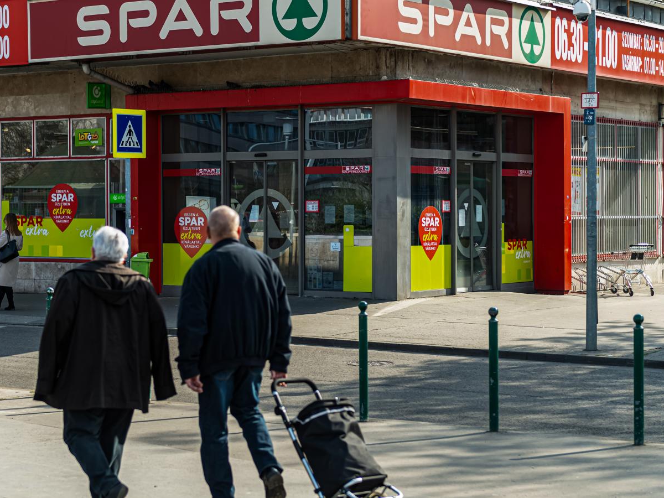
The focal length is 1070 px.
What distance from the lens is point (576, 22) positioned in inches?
820

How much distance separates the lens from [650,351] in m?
12.9

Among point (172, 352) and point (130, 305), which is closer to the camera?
point (130, 305)

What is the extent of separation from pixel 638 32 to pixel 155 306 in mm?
18511

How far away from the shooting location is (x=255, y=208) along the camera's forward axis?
63.5 feet

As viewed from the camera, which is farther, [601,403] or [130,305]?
[601,403]

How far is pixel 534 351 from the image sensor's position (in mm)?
13076

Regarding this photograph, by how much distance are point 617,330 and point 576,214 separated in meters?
6.56

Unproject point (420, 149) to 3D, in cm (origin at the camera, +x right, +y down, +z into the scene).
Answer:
(153, -172, 1853)

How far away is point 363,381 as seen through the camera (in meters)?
9.08

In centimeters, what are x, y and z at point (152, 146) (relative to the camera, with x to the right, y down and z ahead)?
(-337, -193, 1998)

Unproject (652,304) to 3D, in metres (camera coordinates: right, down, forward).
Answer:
(5.52, 0.96, 18.65)

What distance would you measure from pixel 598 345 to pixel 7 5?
12.4 meters

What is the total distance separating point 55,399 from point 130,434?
9.37ft

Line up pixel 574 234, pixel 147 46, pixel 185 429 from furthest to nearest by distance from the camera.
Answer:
pixel 574 234
pixel 147 46
pixel 185 429

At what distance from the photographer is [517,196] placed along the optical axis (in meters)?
20.8

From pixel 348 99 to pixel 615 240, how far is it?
8071 mm

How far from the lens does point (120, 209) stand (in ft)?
67.1

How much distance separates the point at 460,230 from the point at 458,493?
1308 cm

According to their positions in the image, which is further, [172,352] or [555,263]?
[555,263]

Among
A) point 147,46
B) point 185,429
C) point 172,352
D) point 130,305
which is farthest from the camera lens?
point 147,46

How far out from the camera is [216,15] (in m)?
17.3

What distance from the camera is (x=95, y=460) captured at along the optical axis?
569cm
